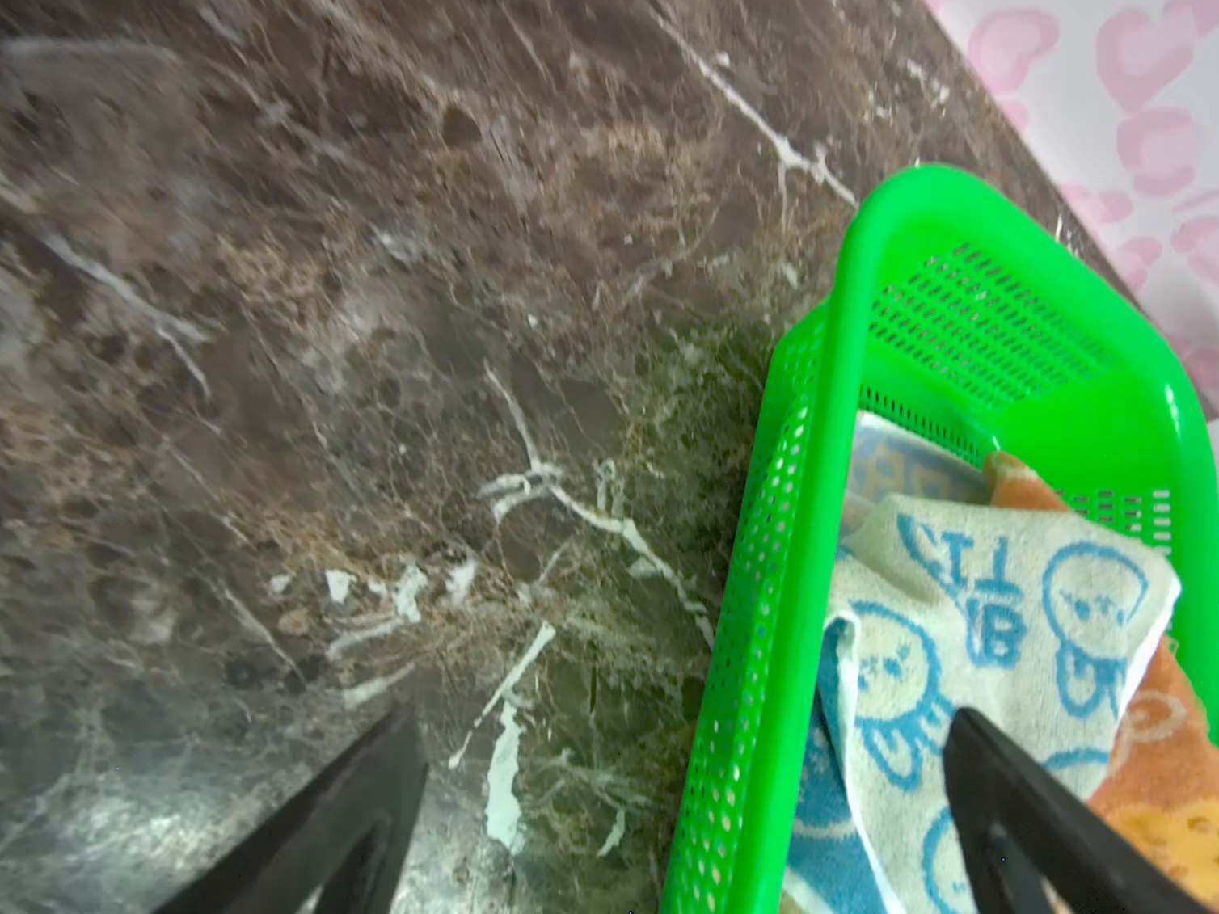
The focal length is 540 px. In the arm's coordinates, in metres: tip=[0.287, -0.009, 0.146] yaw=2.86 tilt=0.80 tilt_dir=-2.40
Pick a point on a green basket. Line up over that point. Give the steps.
Green basket: at (970, 336)
Going straight down, the gripper lands at: (507, 632)
Error right in the picture ≈ 0.222 m
Error up in the picture ≈ 0.130 m
Picture right, in the arm's axes = (cos(yaw), sin(yaw)) = (cos(2.86), sin(2.86)) = (-0.961, 0.278)
Picture up, in the arm's axes = (-sin(yaw), cos(yaw)) = (-0.278, -0.961)
Move = error right × picture right + error up × picture up = 0.222 × (-0.961, 0.278) + 0.130 × (-0.278, -0.961) = (-0.249, -0.063) m
Target = tip + move = (0.287, -0.009) + (-0.249, -0.063) = (0.038, -0.072) m
Length of the move = √((-0.249)² + (-0.063)²) = 0.257 m
Lined up to begin with (within 0.02 m)? 0.257 ≥ 0.02, so no
